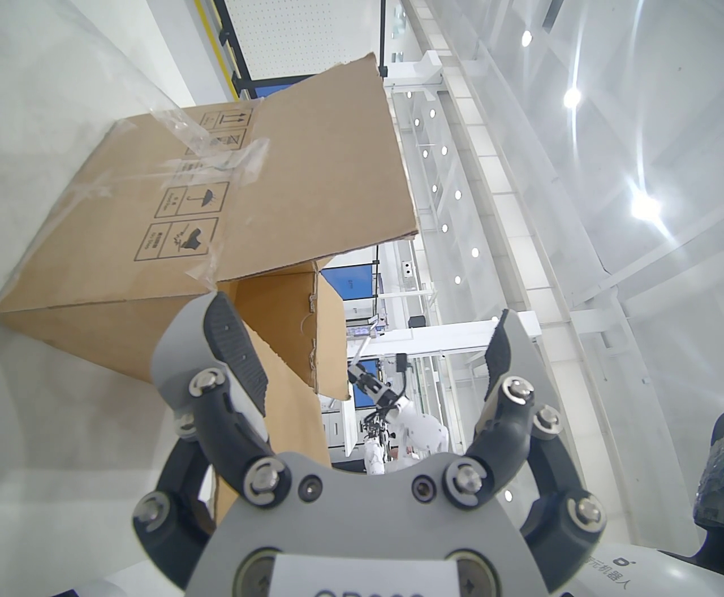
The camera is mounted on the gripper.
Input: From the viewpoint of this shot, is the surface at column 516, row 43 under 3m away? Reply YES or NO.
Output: NO
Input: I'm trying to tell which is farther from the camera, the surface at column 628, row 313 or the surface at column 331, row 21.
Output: The surface at column 628, row 313
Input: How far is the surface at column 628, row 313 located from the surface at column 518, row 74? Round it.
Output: Around 6.6m
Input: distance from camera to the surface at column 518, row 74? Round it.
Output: Around 6.8m
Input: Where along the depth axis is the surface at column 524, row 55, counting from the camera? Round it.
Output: Around 6.5m
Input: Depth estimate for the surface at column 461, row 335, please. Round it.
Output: Around 6.9m
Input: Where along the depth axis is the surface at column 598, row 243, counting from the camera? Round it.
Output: Around 5.6m
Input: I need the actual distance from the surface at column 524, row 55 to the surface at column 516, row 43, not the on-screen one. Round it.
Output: Around 0.5m
